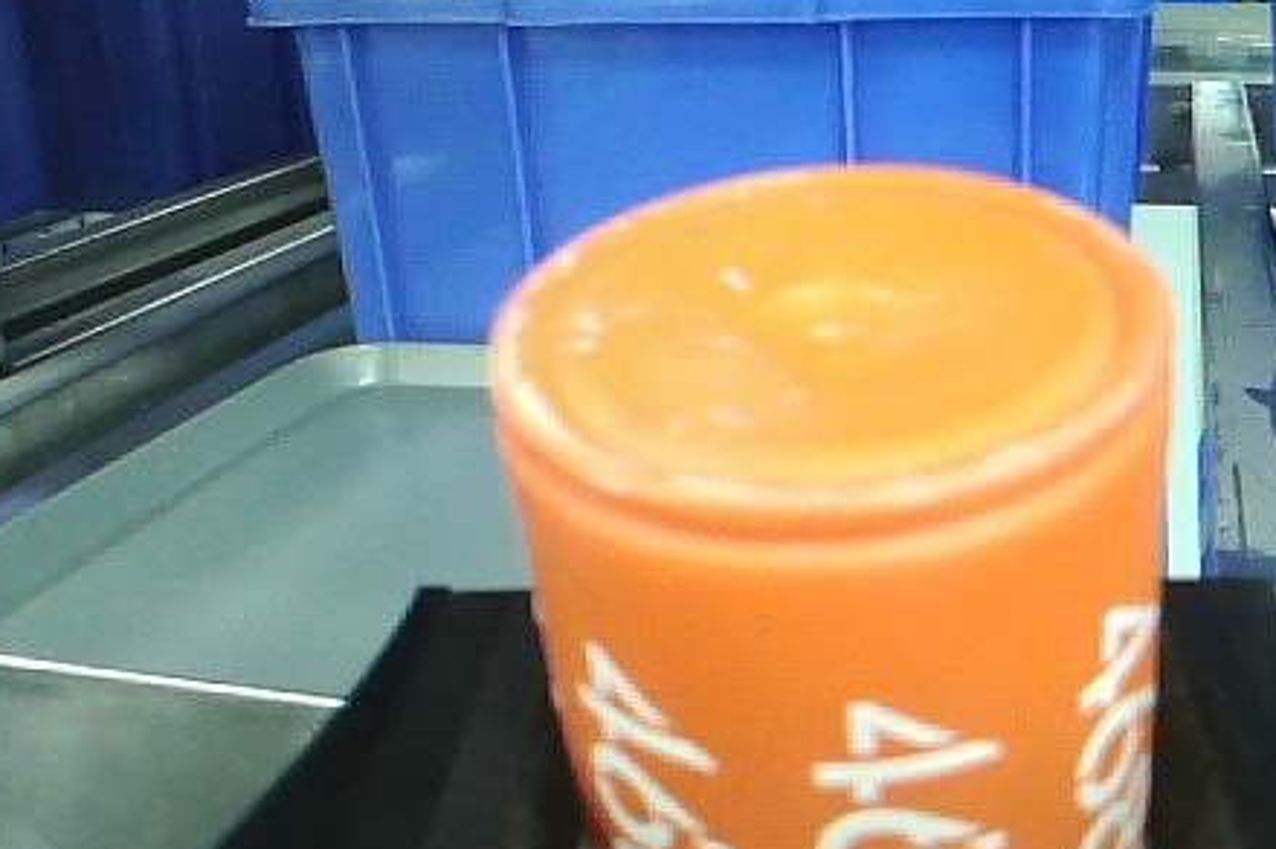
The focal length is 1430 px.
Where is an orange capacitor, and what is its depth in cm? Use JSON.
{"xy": [842, 482], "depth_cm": 7.7}
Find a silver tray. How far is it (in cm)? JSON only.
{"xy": [210, 511], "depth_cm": 50.2}
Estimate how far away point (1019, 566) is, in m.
0.080
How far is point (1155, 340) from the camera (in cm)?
8.8
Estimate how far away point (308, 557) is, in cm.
46.7
